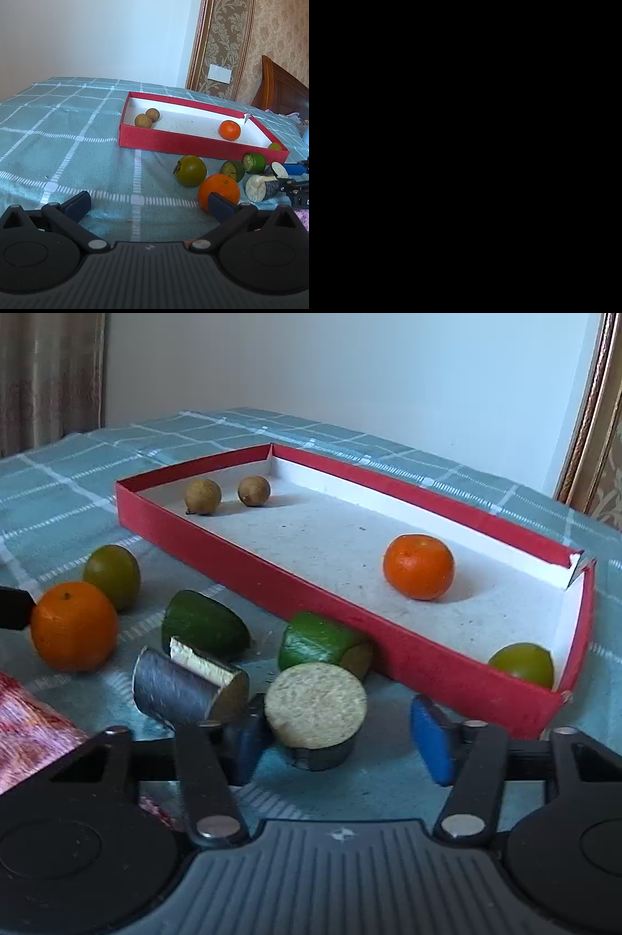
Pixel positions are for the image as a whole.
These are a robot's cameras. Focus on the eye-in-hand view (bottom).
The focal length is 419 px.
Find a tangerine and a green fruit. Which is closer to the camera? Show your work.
Tangerine: pixel (419, 566), depth ≈ 24.8 cm
Green fruit: pixel (523, 663), depth ≈ 17.8 cm
Compare the depths: 17.8 < 24.8
Closer to the camera: green fruit
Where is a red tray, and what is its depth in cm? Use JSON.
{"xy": [324, 595], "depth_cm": 19.3}
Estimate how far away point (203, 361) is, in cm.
88.7
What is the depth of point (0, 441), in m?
0.748
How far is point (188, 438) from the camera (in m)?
0.517
